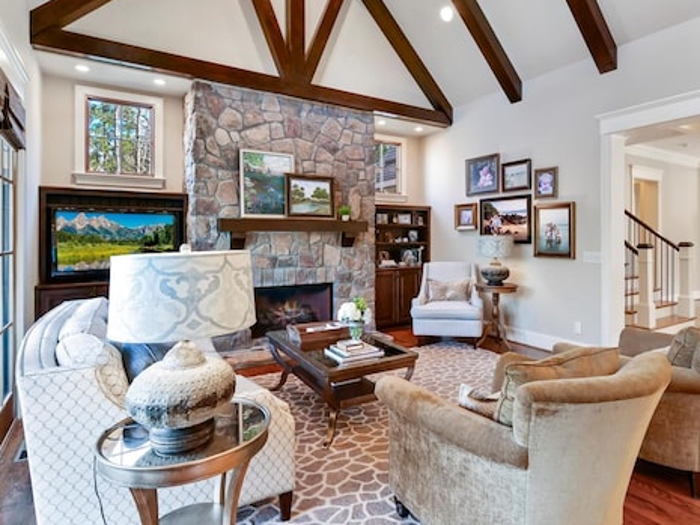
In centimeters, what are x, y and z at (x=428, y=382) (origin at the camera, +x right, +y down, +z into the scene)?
(73, 108, 390)

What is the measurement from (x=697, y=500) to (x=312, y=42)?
18.3 feet

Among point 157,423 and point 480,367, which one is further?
point 480,367

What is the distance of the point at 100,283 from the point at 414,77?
187 inches

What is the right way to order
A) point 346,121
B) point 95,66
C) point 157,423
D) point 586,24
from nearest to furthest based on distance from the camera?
point 157,423, point 586,24, point 95,66, point 346,121

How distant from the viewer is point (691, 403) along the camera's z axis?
6.56 ft

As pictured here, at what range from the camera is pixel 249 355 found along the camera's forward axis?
4.99m

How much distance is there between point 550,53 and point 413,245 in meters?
3.36

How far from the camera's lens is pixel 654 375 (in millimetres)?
1381

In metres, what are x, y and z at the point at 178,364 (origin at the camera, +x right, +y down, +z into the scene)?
(-0.53, 0.32, 1.46)

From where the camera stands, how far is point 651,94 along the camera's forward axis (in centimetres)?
376

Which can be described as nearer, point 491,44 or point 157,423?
point 157,423

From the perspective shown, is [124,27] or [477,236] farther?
[477,236]

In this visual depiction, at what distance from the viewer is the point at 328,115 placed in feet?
18.1

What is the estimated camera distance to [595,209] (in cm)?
433

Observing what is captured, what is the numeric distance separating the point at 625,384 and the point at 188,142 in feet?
16.4

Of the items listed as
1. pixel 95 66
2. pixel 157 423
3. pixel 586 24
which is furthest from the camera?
pixel 95 66

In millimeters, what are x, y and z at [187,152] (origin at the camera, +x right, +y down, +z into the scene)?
(-1870, -1306, 5194)

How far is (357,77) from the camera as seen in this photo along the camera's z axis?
18.5ft

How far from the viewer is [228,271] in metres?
1.48

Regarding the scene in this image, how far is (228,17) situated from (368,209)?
9.20 ft

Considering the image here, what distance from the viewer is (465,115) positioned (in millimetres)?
6036

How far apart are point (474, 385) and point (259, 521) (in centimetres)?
225
